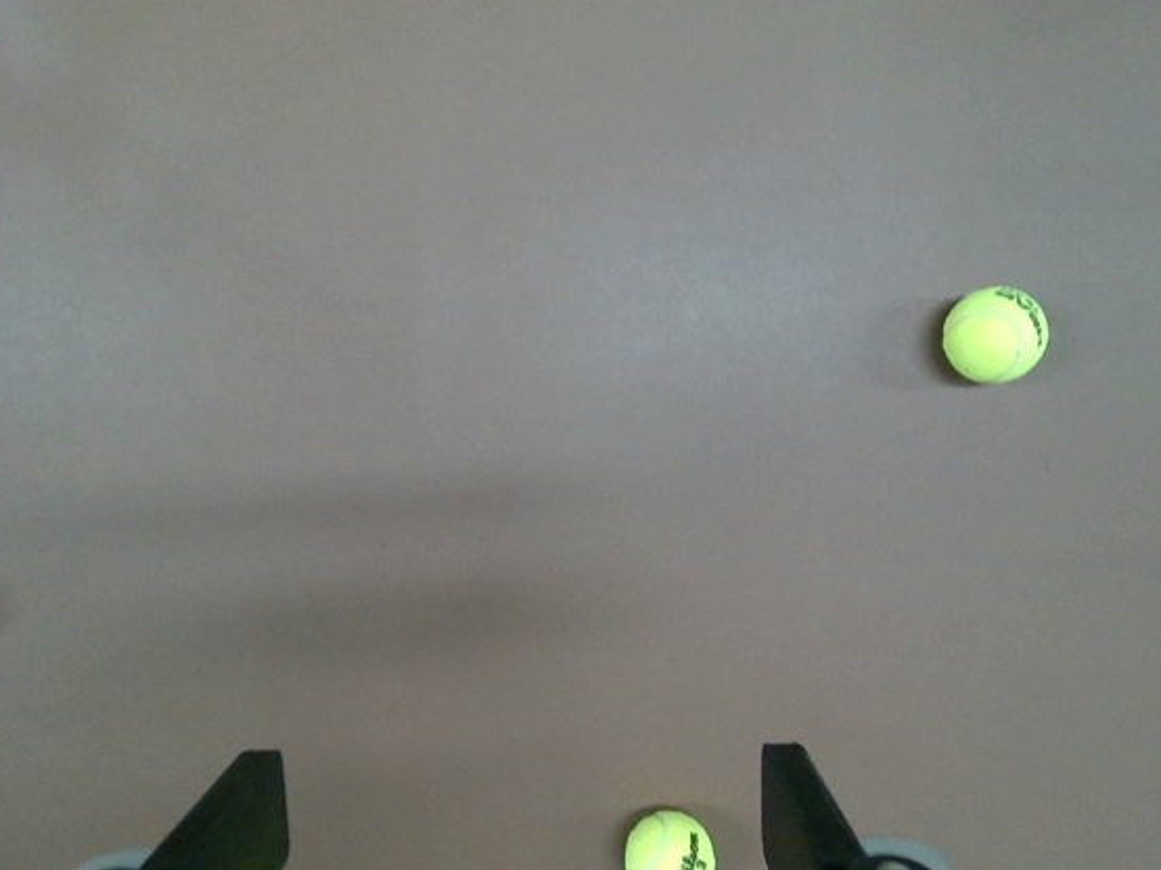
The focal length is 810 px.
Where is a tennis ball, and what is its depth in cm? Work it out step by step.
Position in the image: (994, 344)
Opposite edges: (995, 287), (995, 381)
Size in pixels = 381 - 287 = 94 px
True size ~ 6.5 cm
Distance from the camera = focal length * true size / size in pixels = 810 * 6.5 / 94 = 56.0 cm
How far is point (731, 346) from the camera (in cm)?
60.3
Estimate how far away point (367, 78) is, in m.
0.58
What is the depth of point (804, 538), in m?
0.62
